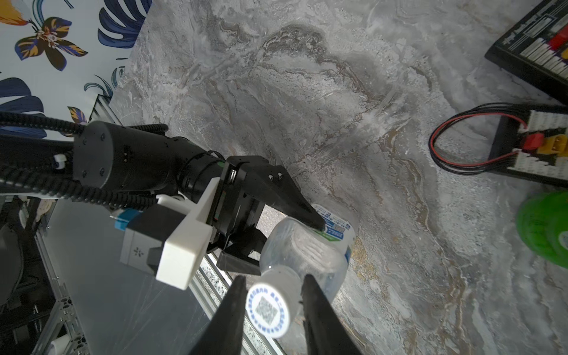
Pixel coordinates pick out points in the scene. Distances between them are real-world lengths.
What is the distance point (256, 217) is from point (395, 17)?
1.015 ft

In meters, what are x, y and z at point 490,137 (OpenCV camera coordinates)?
(0.243, -0.038, 0.224)

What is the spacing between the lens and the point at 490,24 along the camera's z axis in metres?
0.228

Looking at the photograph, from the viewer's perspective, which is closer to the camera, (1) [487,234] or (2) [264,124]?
(1) [487,234]

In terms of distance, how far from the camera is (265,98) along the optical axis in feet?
1.138

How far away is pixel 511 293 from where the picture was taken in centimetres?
21.2

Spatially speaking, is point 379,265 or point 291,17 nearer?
point 379,265

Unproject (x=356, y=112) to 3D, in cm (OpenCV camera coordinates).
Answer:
(11.6, -8.2, 28.5)

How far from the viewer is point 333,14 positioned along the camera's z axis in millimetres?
304

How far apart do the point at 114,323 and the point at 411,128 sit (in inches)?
28.96

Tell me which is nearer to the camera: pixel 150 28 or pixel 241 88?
pixel 241 88

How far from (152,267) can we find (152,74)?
0.501 m

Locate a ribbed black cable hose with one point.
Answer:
[61, 188]

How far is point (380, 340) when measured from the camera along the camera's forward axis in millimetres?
260

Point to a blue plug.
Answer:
[124,220]

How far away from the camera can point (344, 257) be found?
0.152m

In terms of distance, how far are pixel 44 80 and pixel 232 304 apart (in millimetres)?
737

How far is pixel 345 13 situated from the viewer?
11.67 inches

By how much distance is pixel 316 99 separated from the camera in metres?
0.310
